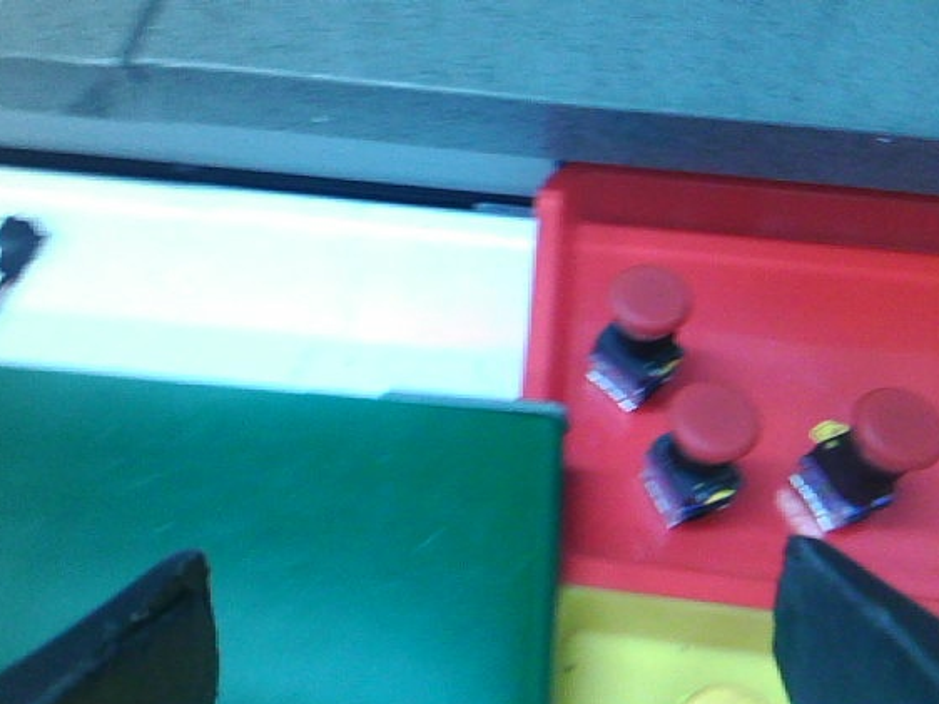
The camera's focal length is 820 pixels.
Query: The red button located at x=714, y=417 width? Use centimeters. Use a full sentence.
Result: Measured across, the red button located at x=714, y=417 comes to 3.5 centimeters.
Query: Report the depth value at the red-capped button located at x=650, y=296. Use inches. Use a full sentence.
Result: The red-capped button located at x=650, y=296 sits 14.7 inches from the camera.
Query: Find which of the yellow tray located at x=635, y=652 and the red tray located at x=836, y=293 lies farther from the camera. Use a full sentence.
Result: Of the yellow tray located at x=635, y=652 and the red tray located at x=836, y=293, the one sitting further away is the red tray.
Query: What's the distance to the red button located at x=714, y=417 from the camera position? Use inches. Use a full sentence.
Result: The estimated depth of the red button located at x=714, y=417 from the camera is 13.5 inches.
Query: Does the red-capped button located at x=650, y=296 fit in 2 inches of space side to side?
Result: Yep.
